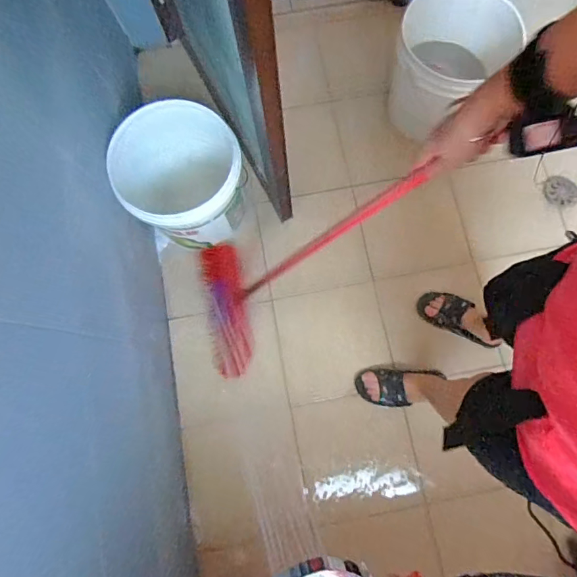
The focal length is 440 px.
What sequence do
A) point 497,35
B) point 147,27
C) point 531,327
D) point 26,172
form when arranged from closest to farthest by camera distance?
point 531,327, point 26,172, point 497,35, point 147,27

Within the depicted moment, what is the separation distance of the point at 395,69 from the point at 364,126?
20.0 cm

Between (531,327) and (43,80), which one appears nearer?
(531,327)

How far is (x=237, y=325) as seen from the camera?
1.218m

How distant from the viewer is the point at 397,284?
125.8 centimetres

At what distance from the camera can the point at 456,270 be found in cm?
124.2

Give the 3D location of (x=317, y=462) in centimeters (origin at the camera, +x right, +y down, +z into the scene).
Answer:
(7.8, 45.2, 116.3)

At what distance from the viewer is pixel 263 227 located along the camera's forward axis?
1295 mm

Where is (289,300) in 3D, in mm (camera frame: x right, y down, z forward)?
(4, 32, 1249)

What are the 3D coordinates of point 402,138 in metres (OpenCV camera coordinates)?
(0.387, -0.506, 1.430)

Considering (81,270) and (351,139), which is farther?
(351,139)

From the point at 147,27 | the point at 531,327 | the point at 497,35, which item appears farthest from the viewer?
the point at 147,27

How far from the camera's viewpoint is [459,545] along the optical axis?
1.029 m

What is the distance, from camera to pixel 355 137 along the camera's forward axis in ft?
4.667

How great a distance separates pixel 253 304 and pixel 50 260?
0.514 metres

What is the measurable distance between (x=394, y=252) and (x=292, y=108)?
56.0 cm

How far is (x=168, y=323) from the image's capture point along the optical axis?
123.9 centimetres

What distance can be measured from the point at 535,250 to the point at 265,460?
94.2 cm

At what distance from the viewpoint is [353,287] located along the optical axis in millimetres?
1260

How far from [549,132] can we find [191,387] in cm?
102.0

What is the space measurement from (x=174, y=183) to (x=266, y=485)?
2.802ft

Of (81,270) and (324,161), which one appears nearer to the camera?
(81,270)

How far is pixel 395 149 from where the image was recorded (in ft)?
4.730
